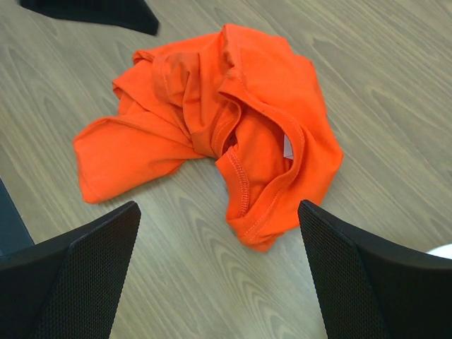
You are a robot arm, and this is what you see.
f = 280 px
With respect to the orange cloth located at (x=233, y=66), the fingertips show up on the left side of the frame.
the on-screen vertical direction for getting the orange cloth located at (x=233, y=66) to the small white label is down
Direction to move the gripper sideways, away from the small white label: left.
